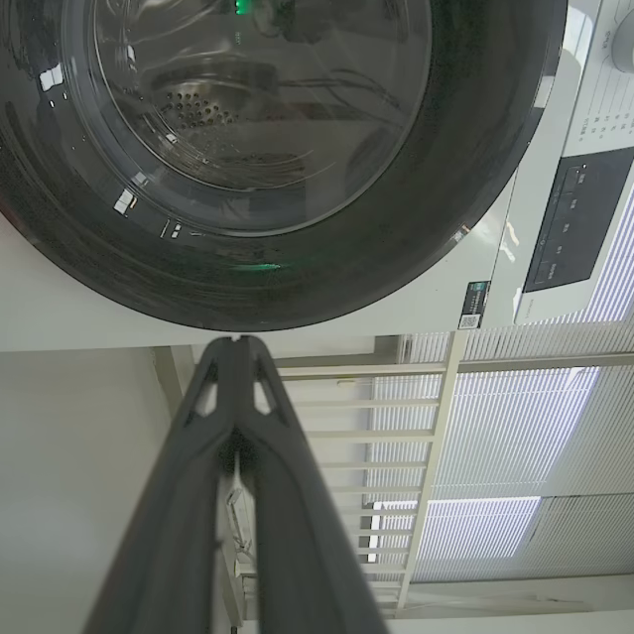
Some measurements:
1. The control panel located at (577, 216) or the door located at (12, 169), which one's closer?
The door.
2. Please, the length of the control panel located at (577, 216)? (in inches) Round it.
Around 6 in, longest side.
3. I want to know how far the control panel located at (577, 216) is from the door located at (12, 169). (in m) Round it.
~0.55 m
